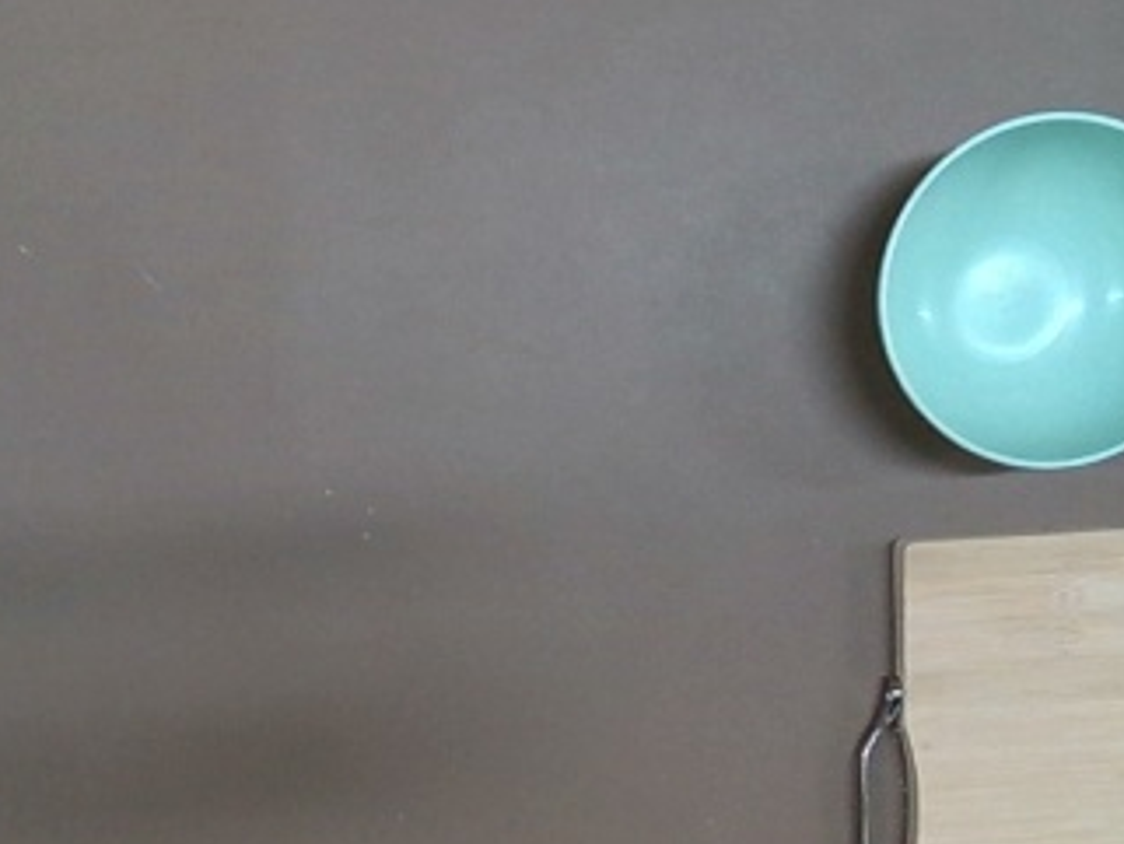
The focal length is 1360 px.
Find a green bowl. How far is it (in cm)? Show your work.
Position in the image: (1052, 278)
Edge pixels: (1055, 113), (1055, 467)
Size in the image = 467 - 113 = 354 px
Actual size: about 13.5 cm
Depth = focal length * actual size / size in the image = 1360 * 13.5 / 354 = 51.9 cm
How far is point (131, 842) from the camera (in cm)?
60.4
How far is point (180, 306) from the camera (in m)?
0.572
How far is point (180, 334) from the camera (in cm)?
57.3
